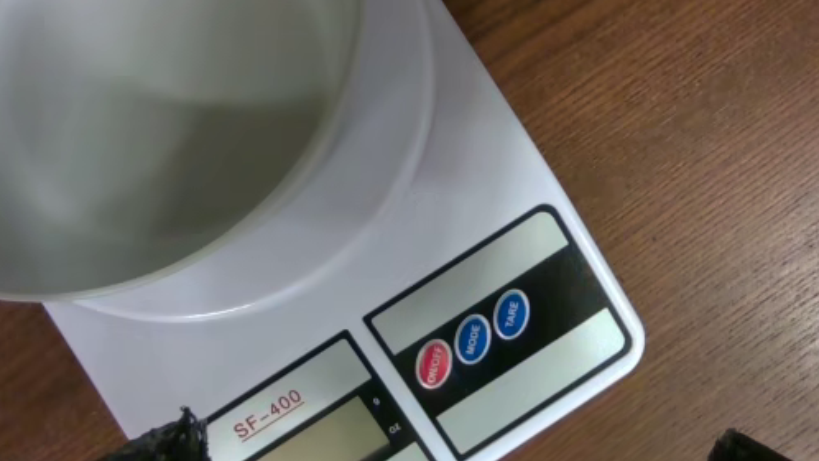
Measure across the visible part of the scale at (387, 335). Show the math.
Real size ≈ 15.2 cm
Edges: (121, 423), (535, 149)
Size in pixels = √((535 - 121)² + (423 - 149)²) = 496 px
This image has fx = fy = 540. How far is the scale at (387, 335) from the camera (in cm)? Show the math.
Distance = focal length × real size / size in pixels = 540 × 15.2 / 496 = 16.5 cm
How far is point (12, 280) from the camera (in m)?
0.101
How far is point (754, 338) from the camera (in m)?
0.190
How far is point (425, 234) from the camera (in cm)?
16.5
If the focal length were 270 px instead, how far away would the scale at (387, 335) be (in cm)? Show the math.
Distance = focal length × real size / size in pixels = 270 × 15.2 / 496 = 8.3 cm
